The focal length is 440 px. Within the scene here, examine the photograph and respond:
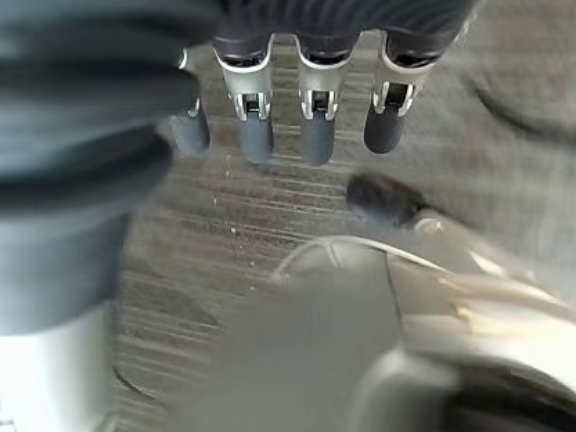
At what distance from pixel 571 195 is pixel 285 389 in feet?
1.750

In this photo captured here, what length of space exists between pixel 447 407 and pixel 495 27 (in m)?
0.550

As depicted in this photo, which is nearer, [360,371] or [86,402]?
[86,402]

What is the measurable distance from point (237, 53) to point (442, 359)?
156mm

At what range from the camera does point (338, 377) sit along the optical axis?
0.640ft

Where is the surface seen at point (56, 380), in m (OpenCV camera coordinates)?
(-0.036, 0.026, 0.068)

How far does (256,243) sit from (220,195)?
0.311 ft

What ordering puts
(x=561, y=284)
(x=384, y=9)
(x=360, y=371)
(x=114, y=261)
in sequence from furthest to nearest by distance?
(x=561, y=284), (x=360, y=371), (x=384, y=9), (x=114, y=261)

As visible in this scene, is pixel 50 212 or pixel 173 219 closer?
pixel 50 212

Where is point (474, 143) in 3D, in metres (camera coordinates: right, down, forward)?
(0.251, -0.098, 0.596)

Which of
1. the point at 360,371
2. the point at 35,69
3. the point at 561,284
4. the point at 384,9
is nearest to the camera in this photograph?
the point at 35,69

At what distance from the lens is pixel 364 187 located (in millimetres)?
631

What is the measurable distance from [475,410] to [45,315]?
160 mm

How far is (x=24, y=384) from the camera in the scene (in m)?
0.066

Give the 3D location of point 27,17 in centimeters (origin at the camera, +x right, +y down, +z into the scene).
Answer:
(-2.6, -2.0, 4.3)

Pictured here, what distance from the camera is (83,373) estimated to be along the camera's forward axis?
7.1 cm

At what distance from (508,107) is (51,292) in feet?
2.063

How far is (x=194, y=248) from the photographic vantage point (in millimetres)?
720

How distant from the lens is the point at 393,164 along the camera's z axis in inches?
24.58

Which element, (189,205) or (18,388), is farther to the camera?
(189,205)

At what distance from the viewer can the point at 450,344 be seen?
0.211 m

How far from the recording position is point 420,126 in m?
0.610

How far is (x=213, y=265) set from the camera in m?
0.716
